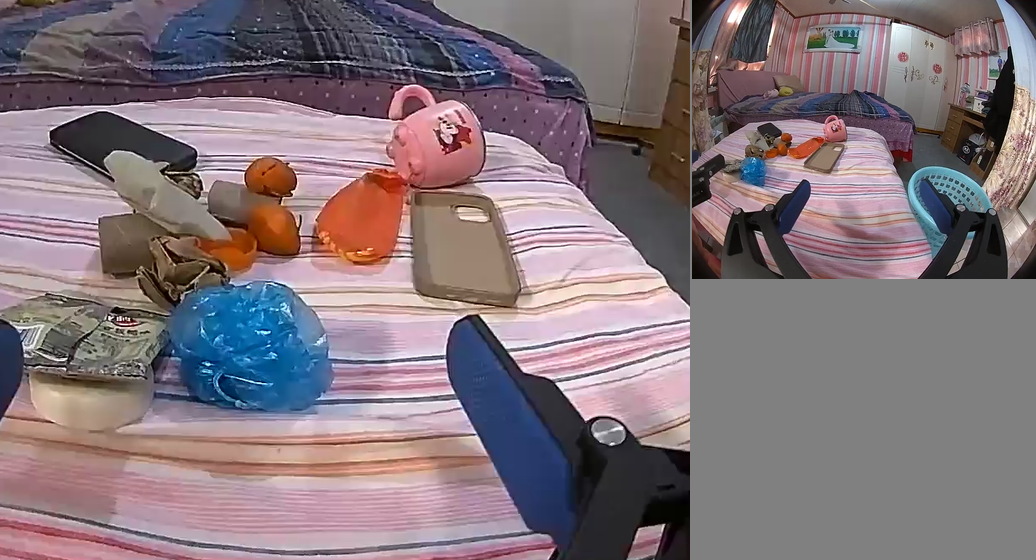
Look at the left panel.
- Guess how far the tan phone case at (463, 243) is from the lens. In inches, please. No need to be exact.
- Close to 16 in.
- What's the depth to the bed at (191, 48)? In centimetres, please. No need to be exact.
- The depth is 95 cm.
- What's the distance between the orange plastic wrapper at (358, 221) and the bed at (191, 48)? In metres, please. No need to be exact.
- Around 0.76 m, point to point.
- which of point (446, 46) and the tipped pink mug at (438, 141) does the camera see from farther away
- Looks like point (446, 46).
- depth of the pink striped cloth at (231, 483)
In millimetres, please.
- It's about 208 mm away.
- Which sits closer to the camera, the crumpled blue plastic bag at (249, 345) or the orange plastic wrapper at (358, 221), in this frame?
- That would be the crumpled blue plastic bag.
